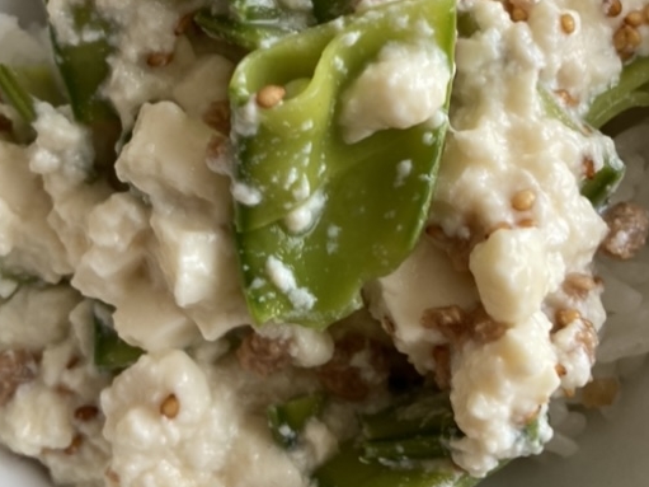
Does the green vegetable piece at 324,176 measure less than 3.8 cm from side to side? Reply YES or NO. YES.
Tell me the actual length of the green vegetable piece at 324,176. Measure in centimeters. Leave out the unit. 3.5
